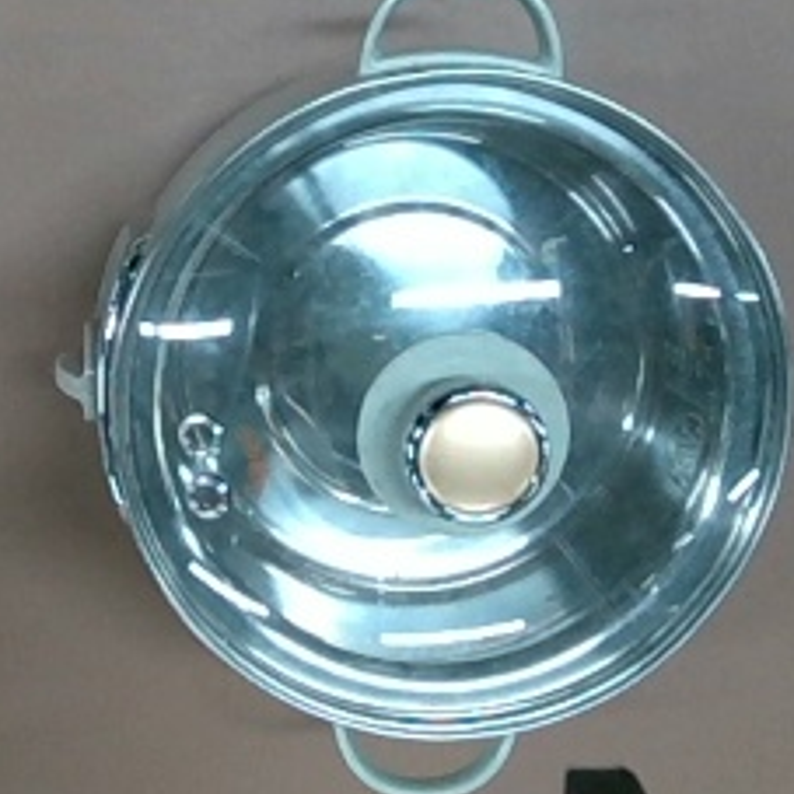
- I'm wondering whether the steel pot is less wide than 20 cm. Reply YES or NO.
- NO.
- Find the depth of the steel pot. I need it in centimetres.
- I'd estimate 41.1 cm.
